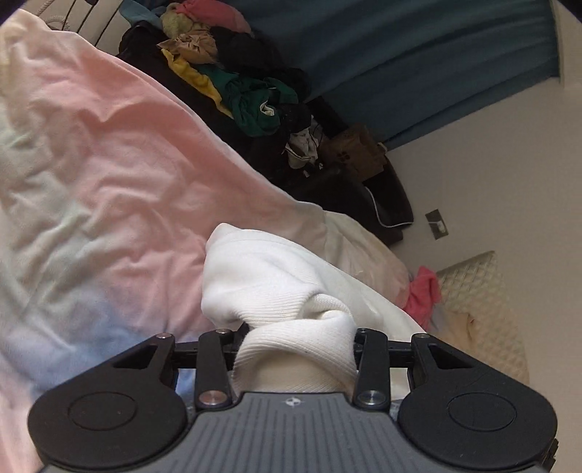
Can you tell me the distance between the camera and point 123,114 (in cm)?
21.2

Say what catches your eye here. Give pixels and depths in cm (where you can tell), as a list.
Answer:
- bed (109, 164): 20.3 cm
- white sweater (276, 280)

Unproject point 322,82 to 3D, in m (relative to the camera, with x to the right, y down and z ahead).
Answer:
(0.151, -0.885, 1.190)

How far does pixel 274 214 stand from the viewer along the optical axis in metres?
0.375

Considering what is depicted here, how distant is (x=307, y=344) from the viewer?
0.315 ft

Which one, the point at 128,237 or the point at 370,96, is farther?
the point at 370,96

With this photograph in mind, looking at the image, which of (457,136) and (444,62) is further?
(457,136)

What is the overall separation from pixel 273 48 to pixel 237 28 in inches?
7.28

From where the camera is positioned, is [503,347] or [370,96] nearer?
[503,347]

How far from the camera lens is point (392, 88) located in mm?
1247

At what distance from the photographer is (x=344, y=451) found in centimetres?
4.3

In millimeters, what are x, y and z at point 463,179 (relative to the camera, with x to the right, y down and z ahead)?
(999, -436, 1317)

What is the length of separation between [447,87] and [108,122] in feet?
5.687

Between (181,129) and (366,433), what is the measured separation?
31.4 cm

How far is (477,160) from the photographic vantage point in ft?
4.202

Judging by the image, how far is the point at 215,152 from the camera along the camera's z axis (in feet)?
0.975

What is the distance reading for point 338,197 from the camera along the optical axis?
1.021m

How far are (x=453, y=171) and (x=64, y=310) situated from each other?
1.756 meters
